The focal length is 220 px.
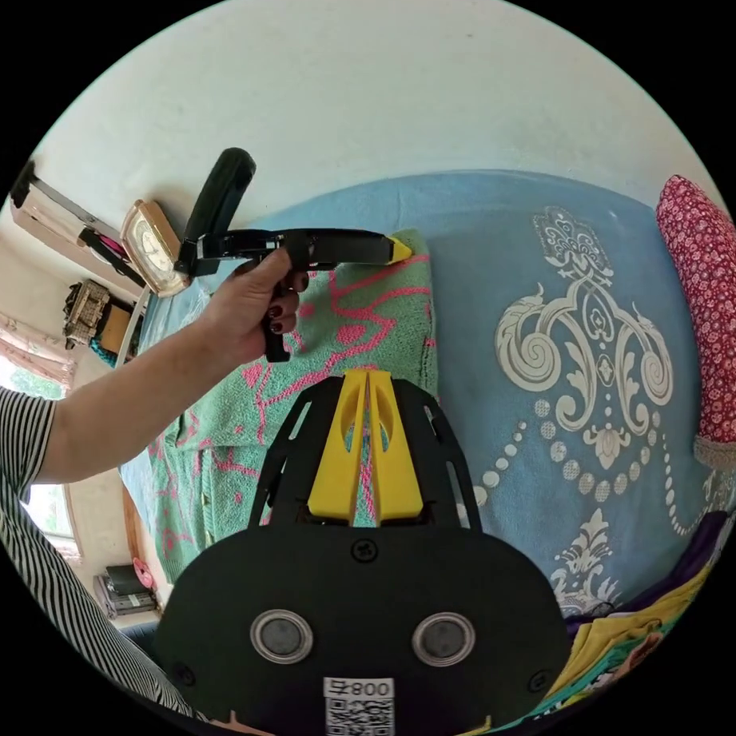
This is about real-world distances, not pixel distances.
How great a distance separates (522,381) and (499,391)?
2.3 centimetres

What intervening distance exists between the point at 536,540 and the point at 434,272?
0.930ft

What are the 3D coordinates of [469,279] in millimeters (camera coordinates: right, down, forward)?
(107, -94, 213)

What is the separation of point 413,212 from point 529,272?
0.17 metres

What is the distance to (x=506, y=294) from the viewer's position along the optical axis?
0.19 m

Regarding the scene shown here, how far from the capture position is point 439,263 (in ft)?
0.76

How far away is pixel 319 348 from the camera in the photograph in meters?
0.24

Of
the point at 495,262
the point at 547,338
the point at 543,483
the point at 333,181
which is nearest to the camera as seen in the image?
the point at 543,483

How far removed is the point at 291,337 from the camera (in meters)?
0.25

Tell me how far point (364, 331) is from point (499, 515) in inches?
8.23

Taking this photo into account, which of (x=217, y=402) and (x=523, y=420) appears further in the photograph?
(x=217, y=402)

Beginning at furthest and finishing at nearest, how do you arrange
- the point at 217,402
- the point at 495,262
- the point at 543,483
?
the point at 217,402, the point at 495,262, the point at 543,483

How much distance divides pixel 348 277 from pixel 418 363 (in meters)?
0.13

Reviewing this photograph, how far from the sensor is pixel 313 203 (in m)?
0.36

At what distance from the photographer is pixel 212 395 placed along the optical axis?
270mm

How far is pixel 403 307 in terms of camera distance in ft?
0.65

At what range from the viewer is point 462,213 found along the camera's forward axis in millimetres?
236

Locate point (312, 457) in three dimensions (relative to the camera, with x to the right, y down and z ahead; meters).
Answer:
(-0.019, 0.030, 0.071)

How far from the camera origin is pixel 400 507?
5.8 cm

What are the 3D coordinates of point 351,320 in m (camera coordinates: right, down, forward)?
(-0.017, -0.048, 0.226)

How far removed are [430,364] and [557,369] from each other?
0.396ft

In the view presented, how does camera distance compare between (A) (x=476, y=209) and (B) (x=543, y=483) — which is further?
(A) (x=476, y=209)

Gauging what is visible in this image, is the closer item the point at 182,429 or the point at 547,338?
the point at 547,338
